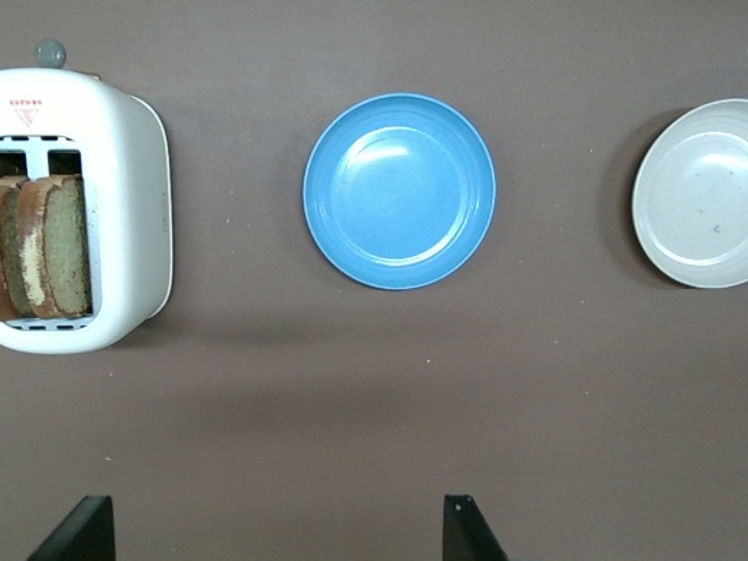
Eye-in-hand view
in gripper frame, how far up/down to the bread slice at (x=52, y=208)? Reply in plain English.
In the end effector's frame, the vertical correction needed to align with the bread slice at (x=52, y=208) is 10.3 cm up.
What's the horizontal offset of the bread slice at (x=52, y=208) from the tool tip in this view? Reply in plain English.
The lateral shift required before the jaws line up with the bread slice at (x=52, y=208) is 17.4 cm to the left.
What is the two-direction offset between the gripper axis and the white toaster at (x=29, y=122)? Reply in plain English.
The lateral and vertical move bringing the gripper in line with the white toaster is 20.4 cm to the left and 16.9 cm up.
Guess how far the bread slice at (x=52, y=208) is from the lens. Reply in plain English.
The z-distance from the camera to the bread slice at (x=52, y=208) is 39.0 cm.
